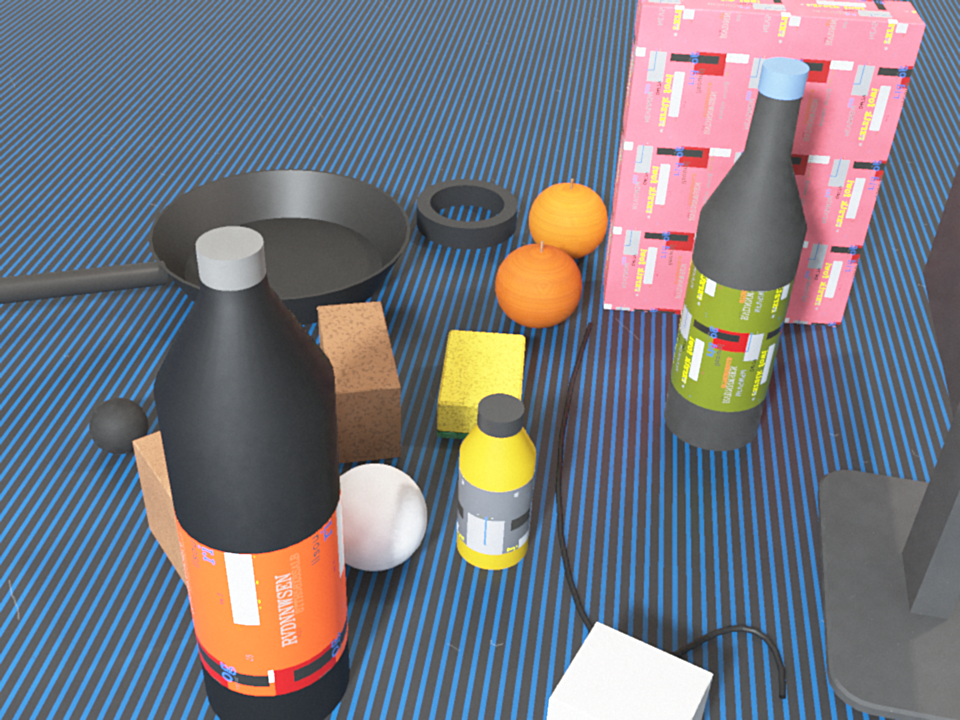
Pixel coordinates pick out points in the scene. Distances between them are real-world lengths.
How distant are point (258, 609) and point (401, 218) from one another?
551 mm

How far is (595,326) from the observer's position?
1.003m

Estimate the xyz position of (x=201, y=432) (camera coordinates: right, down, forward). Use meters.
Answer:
(-0.129, 0.034, 0.514)

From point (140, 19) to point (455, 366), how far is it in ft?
3.139

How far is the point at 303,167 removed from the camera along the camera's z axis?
1229mm

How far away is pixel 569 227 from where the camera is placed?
1.047m

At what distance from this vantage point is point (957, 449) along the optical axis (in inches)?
26.98

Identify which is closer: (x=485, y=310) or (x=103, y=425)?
(x=103, y=425)

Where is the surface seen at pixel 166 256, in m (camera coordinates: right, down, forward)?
(-0.289, -0.095, 1.020)

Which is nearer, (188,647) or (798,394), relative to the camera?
(188,647)

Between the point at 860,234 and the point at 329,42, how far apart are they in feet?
2.781

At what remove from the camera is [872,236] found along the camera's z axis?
1.154m

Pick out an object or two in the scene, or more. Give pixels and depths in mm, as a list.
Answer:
- sponge (476, 377): 877 mm

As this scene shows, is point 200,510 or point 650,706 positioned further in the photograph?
point 650,706

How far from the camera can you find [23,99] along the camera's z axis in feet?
4.403

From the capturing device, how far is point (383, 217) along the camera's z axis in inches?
42.93

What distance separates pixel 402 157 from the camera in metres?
1.257

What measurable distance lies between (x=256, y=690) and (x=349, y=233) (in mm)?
578
